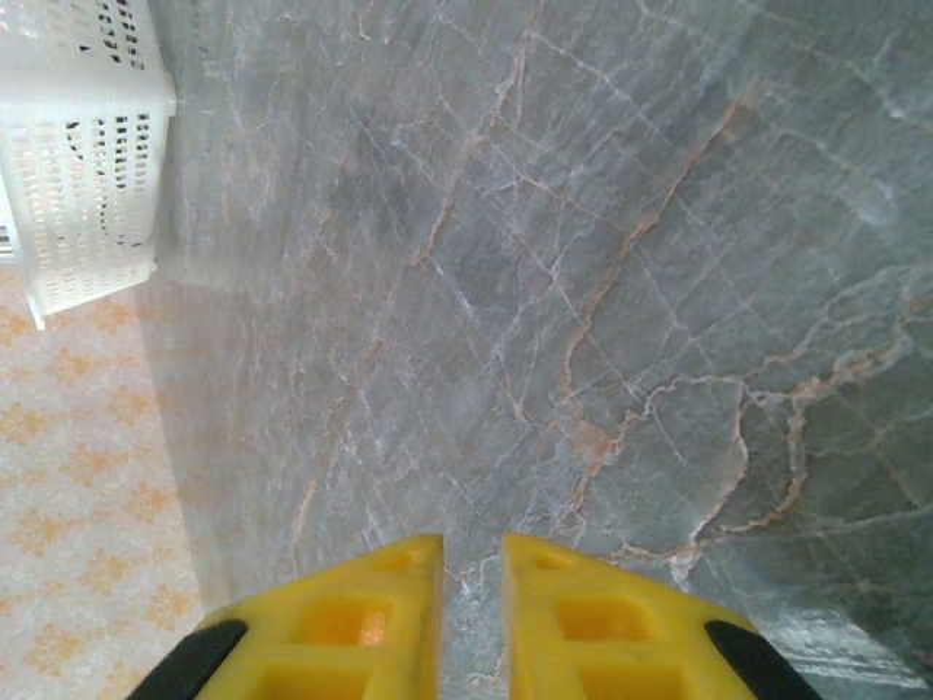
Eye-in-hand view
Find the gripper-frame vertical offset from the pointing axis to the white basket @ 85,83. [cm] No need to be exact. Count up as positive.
7

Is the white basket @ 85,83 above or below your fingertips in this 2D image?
above

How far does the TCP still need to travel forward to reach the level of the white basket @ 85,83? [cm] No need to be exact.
31

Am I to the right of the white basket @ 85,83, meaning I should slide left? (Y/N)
Y

